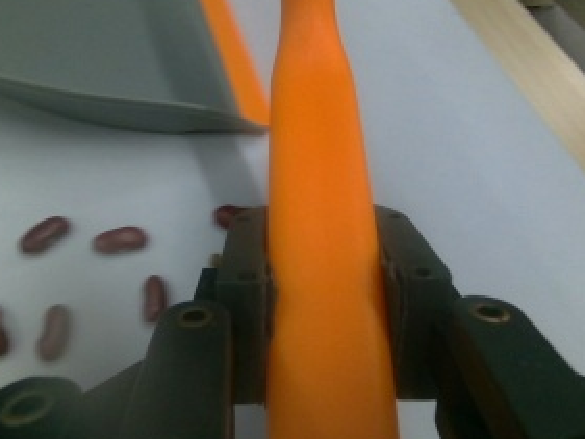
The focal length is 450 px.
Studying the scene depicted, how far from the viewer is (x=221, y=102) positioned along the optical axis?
182 mm

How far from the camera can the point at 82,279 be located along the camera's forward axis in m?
0.138

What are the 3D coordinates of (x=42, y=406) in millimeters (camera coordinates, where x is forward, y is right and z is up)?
(56, -32, -24)

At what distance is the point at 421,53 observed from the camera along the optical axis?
0.808 feet

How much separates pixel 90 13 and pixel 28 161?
0.085m

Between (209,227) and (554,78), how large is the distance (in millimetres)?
261

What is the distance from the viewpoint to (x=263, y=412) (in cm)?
12.1

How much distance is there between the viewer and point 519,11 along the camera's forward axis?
336mm

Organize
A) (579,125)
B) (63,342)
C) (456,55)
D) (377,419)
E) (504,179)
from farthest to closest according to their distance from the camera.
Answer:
1. (579,125)
2. (456,55)
3. (504,179)
4. (63,342)
5. (377,419)

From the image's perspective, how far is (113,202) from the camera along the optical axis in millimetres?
155

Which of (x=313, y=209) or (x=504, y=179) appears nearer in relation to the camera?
(x=313, y=209)

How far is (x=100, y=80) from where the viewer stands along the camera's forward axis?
180mm

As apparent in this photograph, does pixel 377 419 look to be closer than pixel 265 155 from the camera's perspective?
Yes

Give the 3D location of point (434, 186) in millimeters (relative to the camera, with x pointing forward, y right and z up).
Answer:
(195, 60, 14)

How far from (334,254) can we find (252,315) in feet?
0.063

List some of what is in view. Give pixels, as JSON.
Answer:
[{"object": "brush", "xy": [321, 125]}]

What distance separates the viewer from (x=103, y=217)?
0.151 metres
